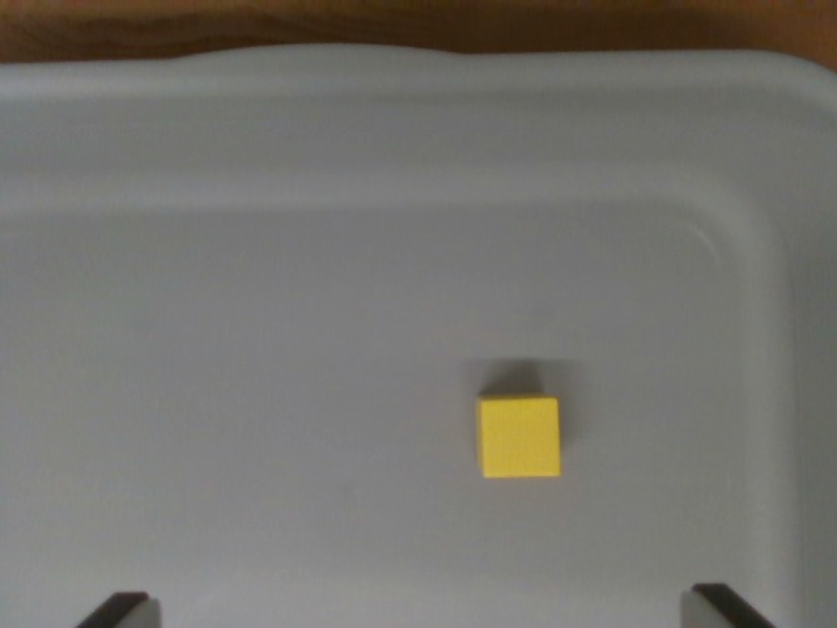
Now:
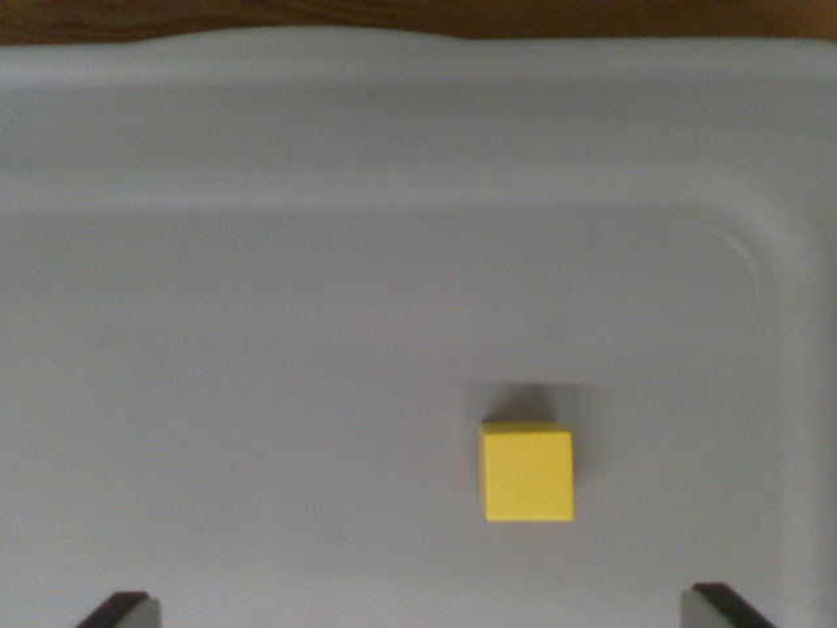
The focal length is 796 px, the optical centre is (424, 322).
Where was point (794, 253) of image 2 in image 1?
[751, 239]
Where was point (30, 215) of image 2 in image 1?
[70, 214]
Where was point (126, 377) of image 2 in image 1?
[158, 359]
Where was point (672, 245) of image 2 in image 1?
[644, 234]
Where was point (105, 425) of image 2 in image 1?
[140, 402]
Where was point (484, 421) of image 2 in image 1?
[480, 394]
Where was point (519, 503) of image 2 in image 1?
[513, 461]
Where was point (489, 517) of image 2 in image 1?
[486, 474]
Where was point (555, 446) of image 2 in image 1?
[543, 411]
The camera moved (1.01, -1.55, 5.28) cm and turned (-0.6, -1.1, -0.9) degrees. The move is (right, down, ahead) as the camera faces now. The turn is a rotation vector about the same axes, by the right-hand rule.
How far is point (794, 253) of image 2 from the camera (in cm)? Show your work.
Same point in image 1: (751, 239)
Lens distortion: small
With the camera's turn undone = (751, 239) rotated by (0.6, 1.1, 0.9) degrees = (771, 235)
Shift in x = 771 - 794 = -23 px
Pixels from centre = 771 - 424 = 347 px
Depth = (focal length * move right - pixels from centre * move ahead) / shift = (796 * 1.01 - 347 * 5.28) / (-23) = (803.96 - 1832.16) / (-23) = -1028.2 / (-23) = 44.7 cm
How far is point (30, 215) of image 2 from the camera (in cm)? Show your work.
Same point in image 1: (70, 214)
Lens distortion: small
With the camera's turn undone = (70, 214) rotated by (0.6, 1.1, 0.9) degrees = (89, 201)
Shift in x = 89 - 30 = 59 px
Pixels from centre = 89 - 424 = -335 px
Depth = (focal length * move right - pixels from centre * move ahead) / shift = (796 * 1.01 - (-335) * 5.28) / 59 = (803.96 - (-1768.8)) / 59 = 2572.76 / 59 = 43.6 cm
